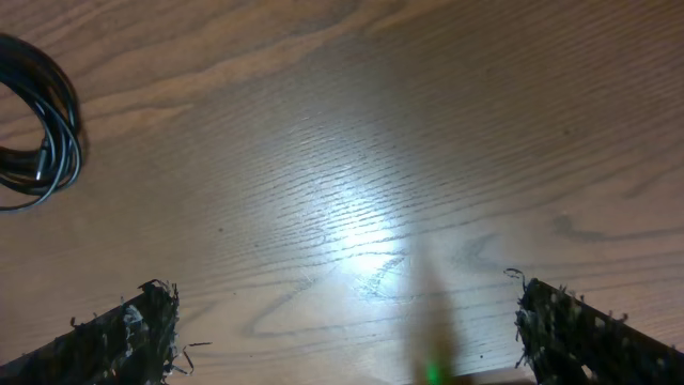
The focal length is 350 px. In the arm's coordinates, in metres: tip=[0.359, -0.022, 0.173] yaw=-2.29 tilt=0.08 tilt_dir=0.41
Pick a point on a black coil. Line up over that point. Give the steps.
Black coil: pixel (39, 171)
Going straight down, the gripper lands at: (358, 144)
Gap right in the image: about -0.262 m
Gap up in the image: about -0.025 m
Image right, in the arm's axes = (cos(yaw), sin(yaw)) = (cos(-2.29), sin(-2.29)) = (-0.659, -0.752)
Image up, in the arm's axes = (-sin(yaw), cos(yaw)) = (0.752, -0.659)
Move = gap right * image right + gap up * image up = -0.262 * (-0.659, -0.752) + (-0.025) * (0.752, -0.659) = (0.154, 0.213) m
Goal = tip + move = (0.359, -0.022) + (0.154, 0.213) = (0.513, 0.191) m
Distance to move = sqrt(0.154^2 + 0.213^2) = 0.263 m
Lined up already (within 0.02 m)? 0.263 >= 0.02, so no
